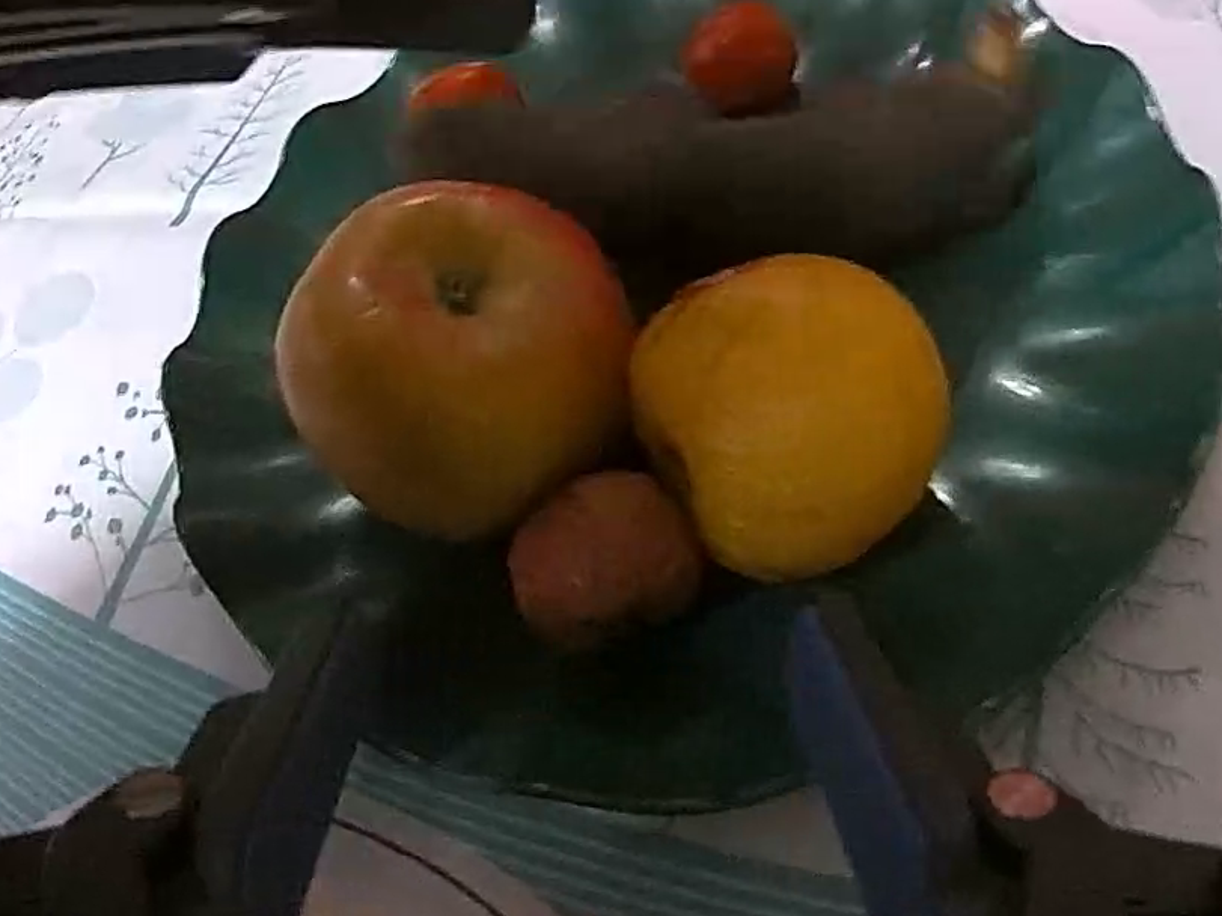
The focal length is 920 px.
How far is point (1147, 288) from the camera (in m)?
0.16
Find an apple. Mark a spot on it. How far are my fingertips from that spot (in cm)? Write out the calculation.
Where the fingertips would meet: pixel (588, 627), depth ≈ 12.9 cm
Apple: pixel (455, 333), depth ≈ 14.7 cm
Forward = object depth - fingertip depth = 14.7 - 12.9 = 1.8 cm
Right of the fingertips ≈ -2.1 cm
Down from the fingertips ≈ -4.3 cm
Straight-line distance = √(forward² + right² + down²) = √(1.8² + (-2.1)² + (-4.3)²) = 5.1 cm
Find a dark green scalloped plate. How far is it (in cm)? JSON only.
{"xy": [1084, 320], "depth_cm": 16.8}
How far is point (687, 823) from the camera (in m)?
0.14
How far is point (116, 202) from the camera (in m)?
0.32
